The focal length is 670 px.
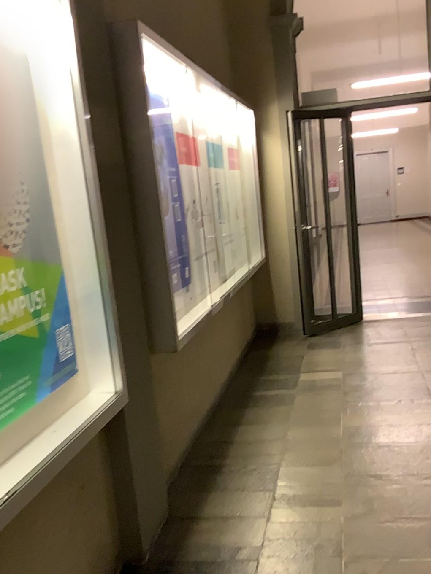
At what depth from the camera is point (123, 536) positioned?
261 centimetres

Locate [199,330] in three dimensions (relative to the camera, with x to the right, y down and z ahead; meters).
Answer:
(-0.10, 0.27, 4.13)

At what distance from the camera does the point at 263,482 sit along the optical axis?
131 inches

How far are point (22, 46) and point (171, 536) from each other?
2028 mm

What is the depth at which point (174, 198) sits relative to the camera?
12.6 feet

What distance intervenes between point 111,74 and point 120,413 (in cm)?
136

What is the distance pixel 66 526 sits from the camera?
2210 millimetres

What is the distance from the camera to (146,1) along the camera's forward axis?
374cm

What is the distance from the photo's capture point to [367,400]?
438cm

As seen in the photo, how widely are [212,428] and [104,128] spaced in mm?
2191

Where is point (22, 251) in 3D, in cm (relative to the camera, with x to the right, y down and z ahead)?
(-57, -10, 201)

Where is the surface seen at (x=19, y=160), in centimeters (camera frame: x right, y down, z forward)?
(-58, -37, 202)

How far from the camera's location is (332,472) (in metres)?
3.35

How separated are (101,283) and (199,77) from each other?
2.86 meters

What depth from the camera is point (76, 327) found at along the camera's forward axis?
2.34m

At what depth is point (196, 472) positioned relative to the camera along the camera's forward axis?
11.6ft

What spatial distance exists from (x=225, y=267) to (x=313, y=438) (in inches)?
60.4
